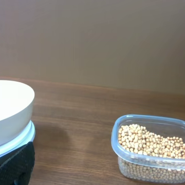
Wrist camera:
[request] is the point at [44, 175] closer than 46 cm to the camera
A) No
B) Yes
[reply] B
[request] The point at [77, 162] closer than the point at [43, 134]?
A) Yes
B) No
[reply] A
[request] In this picture, how far from the camera is the point at [94, 149]?
A) 35.0 cm
B) 19.8 cm
C) 11.2 cm
[reply] A
[request] The point at [177, 76] or the point at [0, 58]: which one is farther away from the camera?
A) the point at [177, 76]
B) the point at [0, 58]
[reply] B
[request] Check whether the distance from the camera to the point at [7, 50] exceeds 30 cm.
A) Yes
B) No
[reply] A
[request] Measure the straight-line distance from the point at [43, 134] to the point at [94, 149].
A) 6.2 cm
B) 24.3 cm
C) 48.1 cm
D) 12.3 cm
[reply] D
